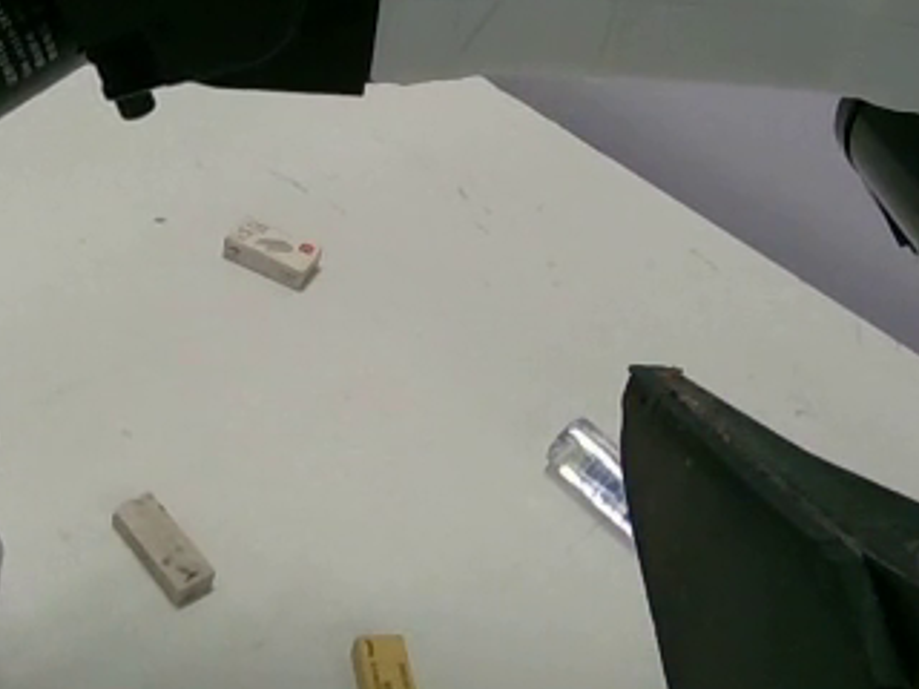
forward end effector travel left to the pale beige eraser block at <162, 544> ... 14.3 centimeters
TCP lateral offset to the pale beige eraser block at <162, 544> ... Left 7.7 centimeters
